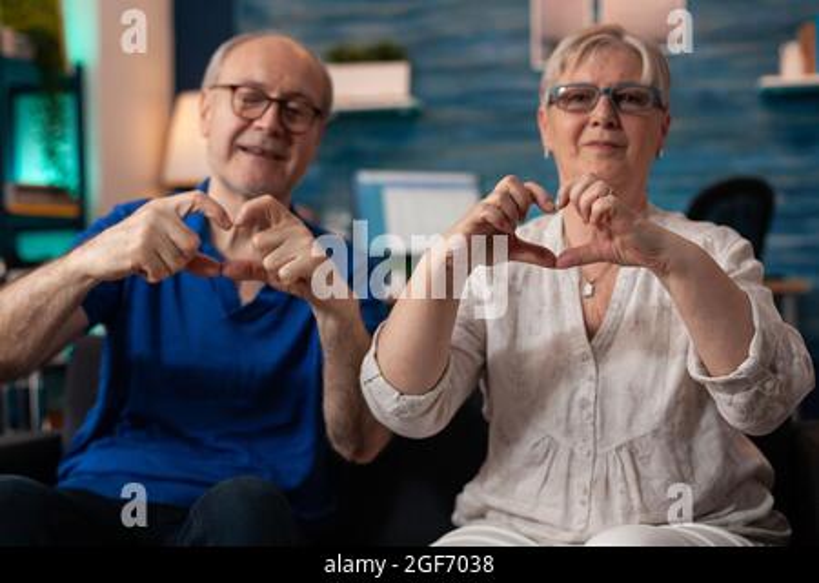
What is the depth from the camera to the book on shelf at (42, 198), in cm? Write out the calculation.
Edges: (3, 198), (80, 203)
True span across the view ≈ 25.3 cm
Apparent span = √((80 - 3)² + (203 - 198)²) = 77 px
Focal length ≈ 990 px
Depth = focal length × true span / apparent span = 990 × 25.3 / 77 = 325.3 cm
